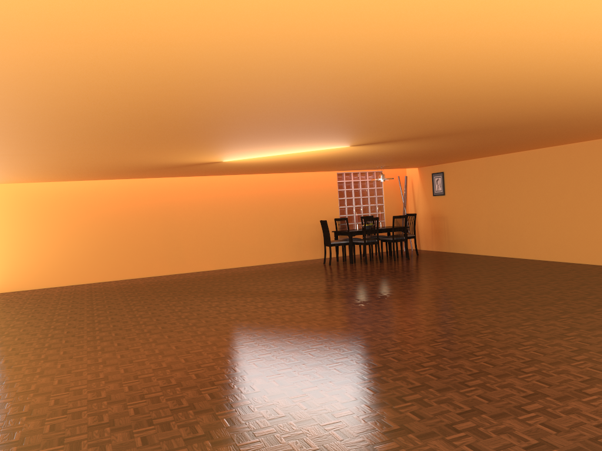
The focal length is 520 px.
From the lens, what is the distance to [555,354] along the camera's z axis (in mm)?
3394

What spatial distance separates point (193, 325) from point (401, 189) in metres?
6.91

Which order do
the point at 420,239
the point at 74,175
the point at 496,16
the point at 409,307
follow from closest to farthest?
the point at 496,16
the point at 409,307
the point at 74,175
the point at 420,239

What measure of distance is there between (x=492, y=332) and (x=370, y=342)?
0.95 meters

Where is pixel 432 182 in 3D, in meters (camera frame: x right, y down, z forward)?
(2.63, -0.85, 10.40)

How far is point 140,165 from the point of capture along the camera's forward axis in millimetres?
6581

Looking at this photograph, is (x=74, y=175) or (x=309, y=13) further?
(x=74, y=175)

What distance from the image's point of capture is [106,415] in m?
2.84

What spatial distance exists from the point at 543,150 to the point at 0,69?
755 centimetres

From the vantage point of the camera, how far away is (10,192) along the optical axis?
839 cm

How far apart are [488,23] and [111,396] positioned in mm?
2831

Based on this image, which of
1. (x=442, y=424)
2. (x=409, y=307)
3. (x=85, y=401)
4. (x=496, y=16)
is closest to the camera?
(x=496, y=16)

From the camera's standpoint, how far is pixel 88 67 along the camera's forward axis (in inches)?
86.7

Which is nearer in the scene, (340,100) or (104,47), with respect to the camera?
(104,47)

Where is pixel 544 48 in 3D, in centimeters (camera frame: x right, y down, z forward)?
(110, -81, 237)

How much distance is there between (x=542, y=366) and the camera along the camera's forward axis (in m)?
3.18

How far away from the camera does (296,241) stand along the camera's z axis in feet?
33.7

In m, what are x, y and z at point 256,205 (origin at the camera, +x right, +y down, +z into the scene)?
(-0.85, -0.39, 9.96)

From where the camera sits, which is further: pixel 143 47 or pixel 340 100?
pixel 340 100

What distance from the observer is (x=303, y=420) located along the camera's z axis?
2609 millimetres

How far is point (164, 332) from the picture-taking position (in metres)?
4.79

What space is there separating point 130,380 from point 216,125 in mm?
1892

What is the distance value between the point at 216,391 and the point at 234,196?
6917 mm
